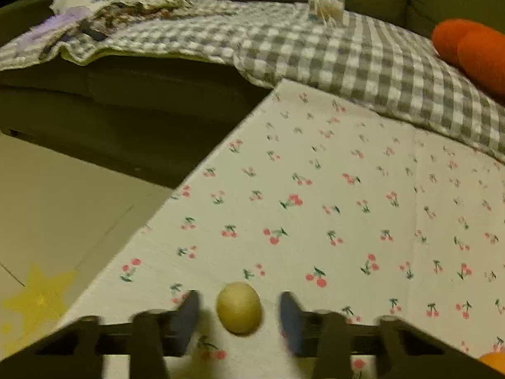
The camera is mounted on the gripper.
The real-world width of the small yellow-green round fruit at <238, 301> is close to 24 millimetres.
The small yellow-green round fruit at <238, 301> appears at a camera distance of 161 millimetres.
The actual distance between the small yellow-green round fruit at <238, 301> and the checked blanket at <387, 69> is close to 357 millimetres.
